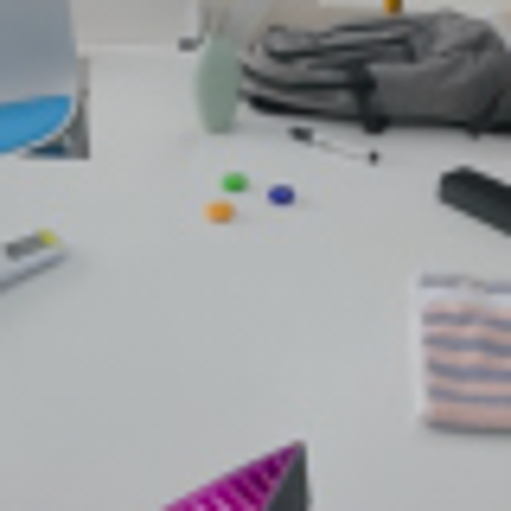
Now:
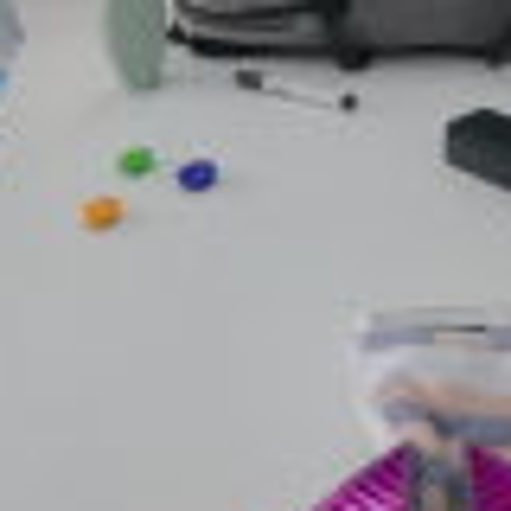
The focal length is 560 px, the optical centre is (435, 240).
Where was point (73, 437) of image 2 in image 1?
[230, 323]
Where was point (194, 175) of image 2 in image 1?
[279, 194]
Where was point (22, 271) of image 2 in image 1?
[168, 241]
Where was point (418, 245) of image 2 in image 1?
[421, 244]
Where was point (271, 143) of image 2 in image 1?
[324, 180]
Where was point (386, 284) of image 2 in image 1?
[404, 261]
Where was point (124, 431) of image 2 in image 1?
[263, 320]
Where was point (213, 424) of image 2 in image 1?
[315, 317]
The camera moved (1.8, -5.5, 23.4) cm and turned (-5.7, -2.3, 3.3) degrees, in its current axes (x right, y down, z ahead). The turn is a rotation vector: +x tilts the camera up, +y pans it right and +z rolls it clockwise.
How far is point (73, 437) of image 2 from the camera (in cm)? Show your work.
In image 1: (230, 323)
Lens distortion: too large to triangulate
Depth ≈ 19.6 cm
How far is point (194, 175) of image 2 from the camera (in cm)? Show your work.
In image 1: (279, 194)
Lens distortion: too large to triangulate
Depth ≈ 36.6 cm
